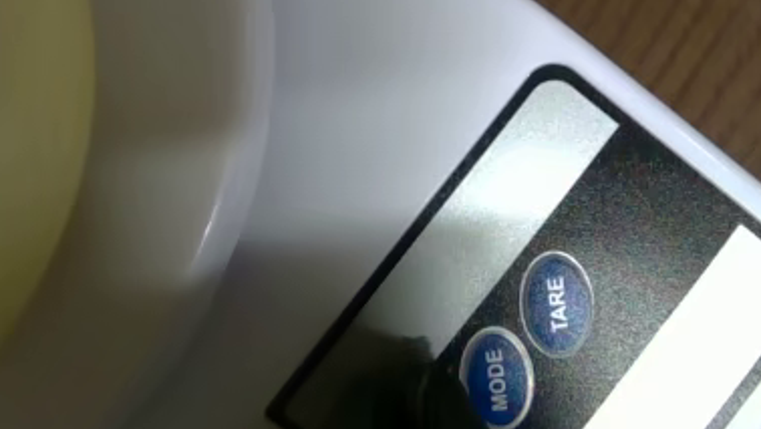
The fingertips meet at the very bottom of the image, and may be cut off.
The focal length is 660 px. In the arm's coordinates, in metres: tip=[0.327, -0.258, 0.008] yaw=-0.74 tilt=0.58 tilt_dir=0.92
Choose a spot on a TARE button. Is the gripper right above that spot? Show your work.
TARE button: pixel (554, 284)
Where the gripper would land: (399, 411)
Offset right in the picture: about 0.023 m
Offset up in the picture: about 0.018 m
Picture right, in the arm's axes = (cos(yaw), sin(yaw)) = (cos(-0.74), sin(-0.74)) = (0.738, -0.674)
Picture up, in the arm's axes = (-sin(yaw), cos(yaw)) = (0.674, 0.738)
Move = offset right * picture right + offset up * picture up = 0.023 * (0.738, -0.674) + 0.018 * (0.674, 0.738) = (0.029, -0.002) m
New position = tip + move = (0.327, -0.258) + (0.029, -0.002) = (0.356, -0.260) m
Distance to move = sqrt(0.029^2 + (-0.002)^2) = 0.029 m
Lined up (within 0.02 m)? 0.029 >= 0.02, so no
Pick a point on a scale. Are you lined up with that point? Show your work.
Scale: pixel (502, 214)
Where the gripper would land: (399, 411)
Offset right in the picture: about 0.015 m
Offset up in the picture: about 0.029 m
Picture right, in the arm's axes = (cos(yaw), sin(yaw)) = (cos(-0.74), sin(-0.74)) = (0.738, -0.674)
Picture up, in the arm's axes = (-sin(yaw), cos(yaw)) = (0.674, 0.738)
Move = offset right * picture right + offset up * picture up = 0.015 * (0.738, -0.674) + 0.029 * (0.674, 0.738) = (0.031, 0.011) m
New position = tip + move = (0.327, -0.258) + (0.031, 0.011) = (0.358, -0.247) m
Distance to move = sqrt(0.031^2 + 0.011^2) = 0.033 m
Lined up (within 0.02 m)? 0.033 >= 0.02, so no
